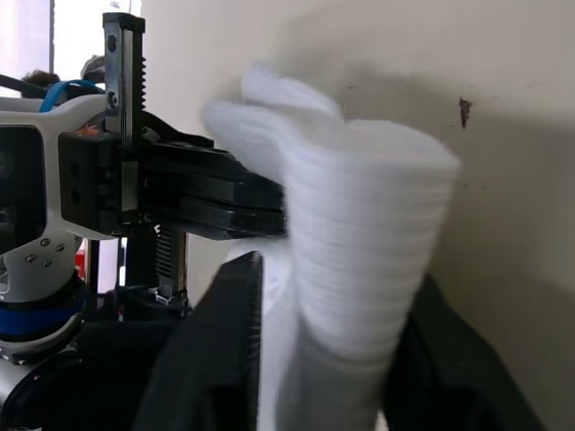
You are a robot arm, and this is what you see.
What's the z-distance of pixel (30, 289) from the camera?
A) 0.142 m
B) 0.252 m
B) 0.252 m
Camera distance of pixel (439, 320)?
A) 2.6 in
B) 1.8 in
A) 2.6 in
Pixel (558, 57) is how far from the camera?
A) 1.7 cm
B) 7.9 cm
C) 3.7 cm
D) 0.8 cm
B) 7.9 cm
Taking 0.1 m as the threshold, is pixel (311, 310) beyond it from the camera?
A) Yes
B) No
B) No
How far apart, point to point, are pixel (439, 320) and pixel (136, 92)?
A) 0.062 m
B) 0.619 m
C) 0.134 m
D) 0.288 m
C) 0.134 m
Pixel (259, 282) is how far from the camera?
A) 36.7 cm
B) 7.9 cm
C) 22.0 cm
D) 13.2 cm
B) 7.9 cm
